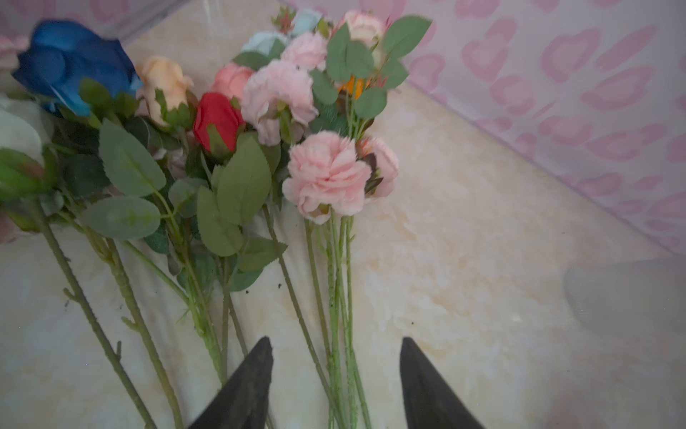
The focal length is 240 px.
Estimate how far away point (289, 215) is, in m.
0.26
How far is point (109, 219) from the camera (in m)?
0.16
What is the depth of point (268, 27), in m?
0.36
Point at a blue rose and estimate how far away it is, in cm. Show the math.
Pixel: (70, 63)
Edges: (64, 105), (96, 34)
Apparent span = √((96 - 64)² + (105 - 34)²) = 78 px
Actual span ≈ 5.3 cm
Distance = focal length · actual span / apparent span = 240 · 5.3 / 78 = 16.3 cm
